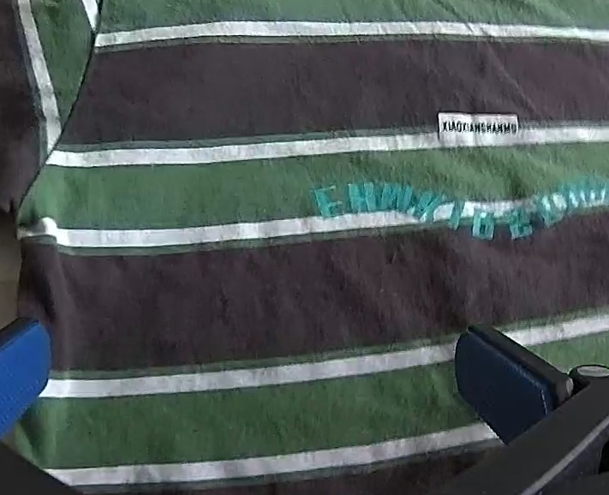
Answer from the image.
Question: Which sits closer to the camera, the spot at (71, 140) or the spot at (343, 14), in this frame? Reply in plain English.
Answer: The spot at (71, 140), I think.

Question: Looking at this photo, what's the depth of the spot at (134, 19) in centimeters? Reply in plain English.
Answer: The depth is 24.6 cm.

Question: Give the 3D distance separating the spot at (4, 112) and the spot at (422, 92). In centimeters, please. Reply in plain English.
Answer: 17.1 cm or so.

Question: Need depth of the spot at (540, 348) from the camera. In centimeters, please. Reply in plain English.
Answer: I'd say 23.4 cm.

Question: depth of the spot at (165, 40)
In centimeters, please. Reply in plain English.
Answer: The depth is 24.5 cm.

